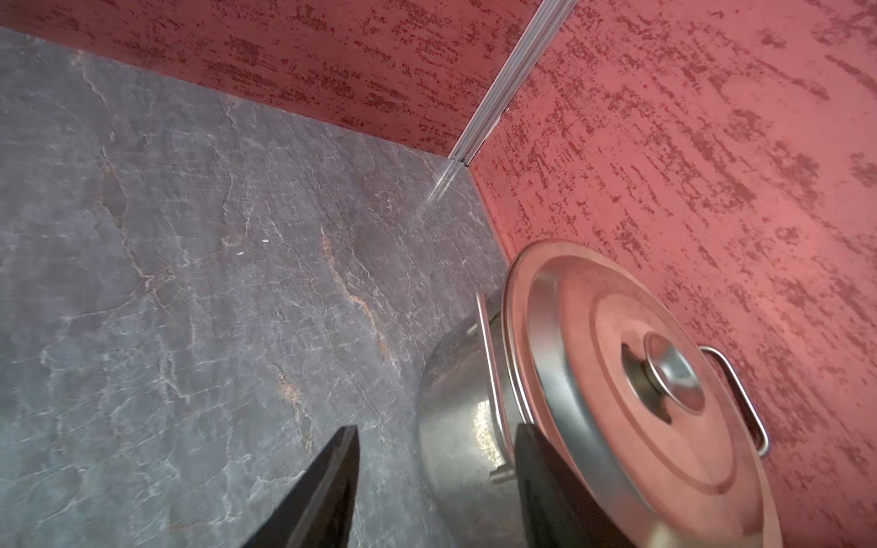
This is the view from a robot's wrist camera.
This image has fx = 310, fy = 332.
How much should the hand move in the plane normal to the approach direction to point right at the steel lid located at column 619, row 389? 12.7 centimeters right and 7.5 centimeters down
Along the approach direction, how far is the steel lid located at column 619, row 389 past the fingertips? roughly 9.3 centimeters
